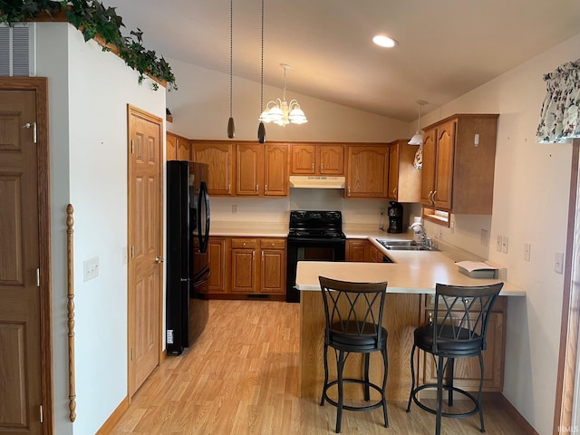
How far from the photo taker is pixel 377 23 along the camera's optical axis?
102 inches

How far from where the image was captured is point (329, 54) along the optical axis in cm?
356

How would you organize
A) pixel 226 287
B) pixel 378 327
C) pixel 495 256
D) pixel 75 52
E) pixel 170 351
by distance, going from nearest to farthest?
pixel 75 52
pixel 378 327
pixel 495 256
pixel 170 351
pixel 226 287

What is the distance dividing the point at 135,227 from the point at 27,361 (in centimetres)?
108

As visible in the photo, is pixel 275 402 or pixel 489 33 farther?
pixel 275 402

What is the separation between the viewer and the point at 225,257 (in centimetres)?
539

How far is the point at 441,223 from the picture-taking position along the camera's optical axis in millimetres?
4379

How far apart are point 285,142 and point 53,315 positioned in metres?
3.98

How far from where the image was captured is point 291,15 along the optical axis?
9.53ft

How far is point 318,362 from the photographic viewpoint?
9.84ft

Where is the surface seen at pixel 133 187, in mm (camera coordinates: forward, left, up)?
(2867, 1112, 216)

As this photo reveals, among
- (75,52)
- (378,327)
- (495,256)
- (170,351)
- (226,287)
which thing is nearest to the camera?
(75,52)

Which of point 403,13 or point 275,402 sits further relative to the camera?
point 275,402

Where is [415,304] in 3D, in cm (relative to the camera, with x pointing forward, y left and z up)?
(295, -92, -63)

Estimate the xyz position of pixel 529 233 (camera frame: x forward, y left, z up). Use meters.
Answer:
(2.63, -1.57, -0.10)

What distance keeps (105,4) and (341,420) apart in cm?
415

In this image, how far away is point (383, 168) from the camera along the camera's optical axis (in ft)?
18.3

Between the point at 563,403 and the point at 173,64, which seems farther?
the point at 173,64

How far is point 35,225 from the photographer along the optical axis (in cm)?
211

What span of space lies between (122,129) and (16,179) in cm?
77

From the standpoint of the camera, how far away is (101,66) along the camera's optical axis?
7.70 ft

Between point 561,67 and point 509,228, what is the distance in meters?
1.17

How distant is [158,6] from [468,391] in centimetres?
401
